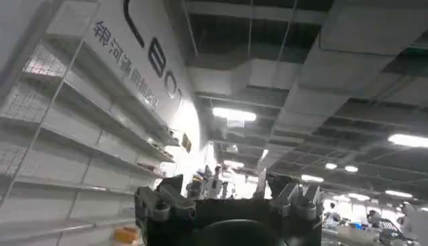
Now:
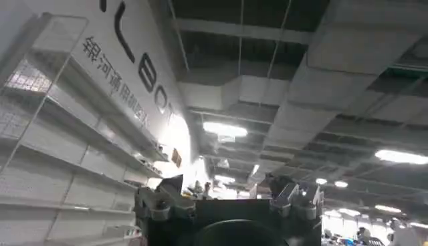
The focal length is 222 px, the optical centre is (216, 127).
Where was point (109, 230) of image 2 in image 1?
[124, 211]
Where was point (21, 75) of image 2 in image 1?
[38, 60]
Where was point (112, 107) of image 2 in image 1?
[124, 91]
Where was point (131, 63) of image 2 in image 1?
[141, 48]
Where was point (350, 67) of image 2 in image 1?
[365, 48]
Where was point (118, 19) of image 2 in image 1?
[127, 2]
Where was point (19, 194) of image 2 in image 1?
[42, 174]
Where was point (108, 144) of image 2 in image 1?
[121, 128]
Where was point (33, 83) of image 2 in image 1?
[50, 68]
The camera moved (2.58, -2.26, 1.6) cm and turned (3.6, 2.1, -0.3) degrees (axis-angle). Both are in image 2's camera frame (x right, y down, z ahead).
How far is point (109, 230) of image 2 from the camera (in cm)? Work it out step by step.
Same point in image 1: (124, 211)
Lens distortion: small
Without the rotation = (124, 211) rotated by (-3.6, -2.1, 0.3) degrees = (111, 228)
Parallax in x = 111 − 109 = 2 px, too small to triangulate
Estimated depth ≈ 270.4 cm
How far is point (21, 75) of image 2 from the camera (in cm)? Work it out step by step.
Same point in image 1: (38, 60)
Lens distortion: small
Without the rotation = (38, 60) rotated by (-3.6, -2.1, 0.3) degrees = (28, 72)
Parallax in x = 28 − 21 = 7 px, too small to triangulate
Estimated depth ≈ 136.7 cm
